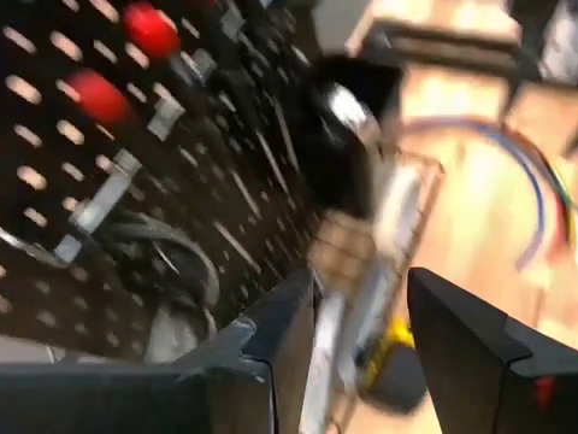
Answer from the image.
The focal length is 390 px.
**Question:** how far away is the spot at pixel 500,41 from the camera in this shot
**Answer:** 60.5 cm.

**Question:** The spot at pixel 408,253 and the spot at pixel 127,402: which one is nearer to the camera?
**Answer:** The spot at pixel 127,402.

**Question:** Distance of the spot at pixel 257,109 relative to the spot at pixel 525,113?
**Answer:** 46.4 cm.

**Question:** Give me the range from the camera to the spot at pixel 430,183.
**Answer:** 52.7 cm.

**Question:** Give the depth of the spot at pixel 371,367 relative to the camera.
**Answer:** 34.9 cm.

